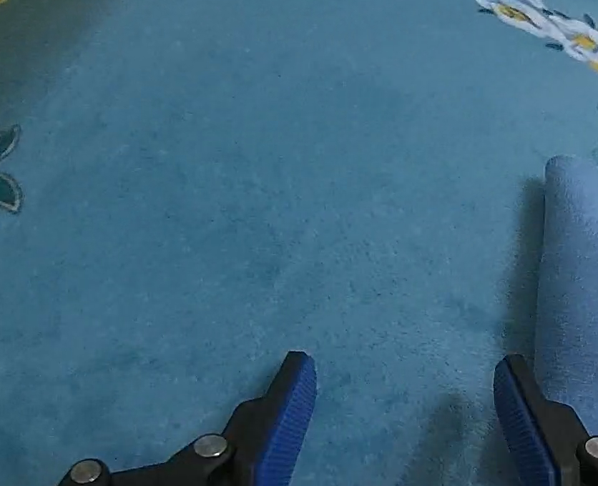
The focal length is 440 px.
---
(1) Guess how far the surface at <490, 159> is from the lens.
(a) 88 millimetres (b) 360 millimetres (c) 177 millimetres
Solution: c
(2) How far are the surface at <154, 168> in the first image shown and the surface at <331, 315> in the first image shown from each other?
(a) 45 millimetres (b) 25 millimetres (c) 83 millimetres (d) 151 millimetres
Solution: c
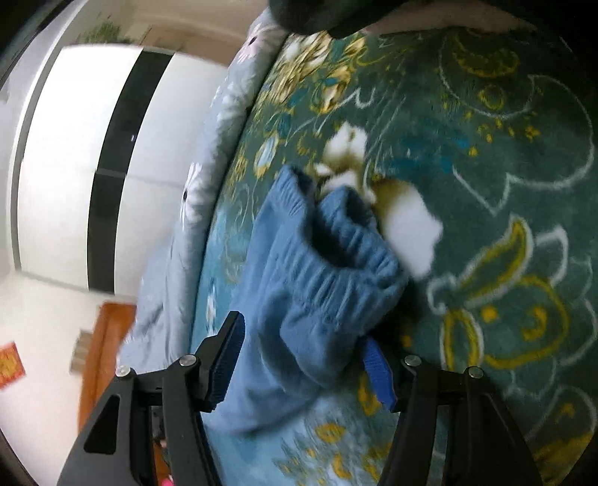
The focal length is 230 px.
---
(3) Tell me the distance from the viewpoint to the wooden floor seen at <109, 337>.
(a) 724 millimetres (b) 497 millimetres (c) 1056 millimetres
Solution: c
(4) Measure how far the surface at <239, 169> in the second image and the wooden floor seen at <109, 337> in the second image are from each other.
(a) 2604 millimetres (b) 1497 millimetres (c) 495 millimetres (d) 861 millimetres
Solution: b
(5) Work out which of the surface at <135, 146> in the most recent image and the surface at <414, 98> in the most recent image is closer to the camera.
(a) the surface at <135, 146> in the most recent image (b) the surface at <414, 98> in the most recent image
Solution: b
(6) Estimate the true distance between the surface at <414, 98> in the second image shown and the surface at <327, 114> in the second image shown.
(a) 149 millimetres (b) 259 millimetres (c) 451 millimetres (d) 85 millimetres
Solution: d
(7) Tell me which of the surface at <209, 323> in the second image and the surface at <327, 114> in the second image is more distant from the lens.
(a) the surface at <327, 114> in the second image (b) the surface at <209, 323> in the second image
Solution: b
